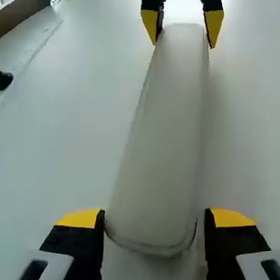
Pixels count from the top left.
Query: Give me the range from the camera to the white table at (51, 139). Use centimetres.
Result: Approximately 19 centimetres.
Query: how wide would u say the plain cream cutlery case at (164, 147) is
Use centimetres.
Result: 5 centimetres
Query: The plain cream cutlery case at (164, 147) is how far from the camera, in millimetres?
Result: 119 millimetres or so.
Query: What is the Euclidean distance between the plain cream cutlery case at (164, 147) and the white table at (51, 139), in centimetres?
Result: About 14 centimetres.
